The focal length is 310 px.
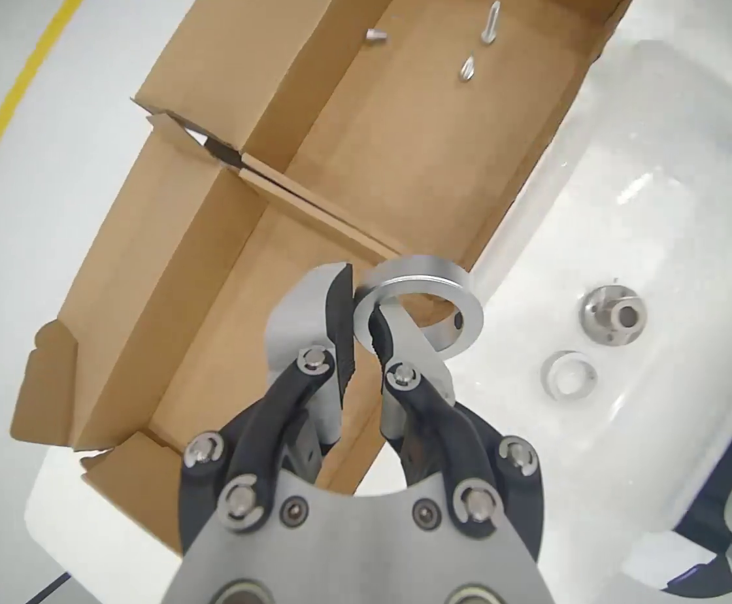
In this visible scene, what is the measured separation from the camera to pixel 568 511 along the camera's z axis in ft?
0.966

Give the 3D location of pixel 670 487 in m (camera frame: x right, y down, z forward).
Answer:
(0.295, 0.179, 0.283)

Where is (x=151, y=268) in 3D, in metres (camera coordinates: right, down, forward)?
(-0.204, -0.031, 0.288)

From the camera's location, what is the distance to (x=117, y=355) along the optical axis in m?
0.274

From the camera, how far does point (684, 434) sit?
28.1 cm

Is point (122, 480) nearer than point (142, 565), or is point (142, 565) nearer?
point (122, 480)

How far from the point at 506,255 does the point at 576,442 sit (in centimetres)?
18.8

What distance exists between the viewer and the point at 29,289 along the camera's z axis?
1137 millimetres

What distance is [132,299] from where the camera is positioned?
0.299m

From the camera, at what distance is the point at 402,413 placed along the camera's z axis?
8.4 cm

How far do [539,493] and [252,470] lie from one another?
0.206ft

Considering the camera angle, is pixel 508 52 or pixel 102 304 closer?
pixel 508 52

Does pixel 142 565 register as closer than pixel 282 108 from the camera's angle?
No

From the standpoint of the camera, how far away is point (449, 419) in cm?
7.8

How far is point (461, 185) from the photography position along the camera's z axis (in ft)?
0.987

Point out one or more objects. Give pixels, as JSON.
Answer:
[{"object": "ring", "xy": [423, 269]}]

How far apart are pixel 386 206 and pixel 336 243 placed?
2.43 inches

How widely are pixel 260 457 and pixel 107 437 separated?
350 millimetres
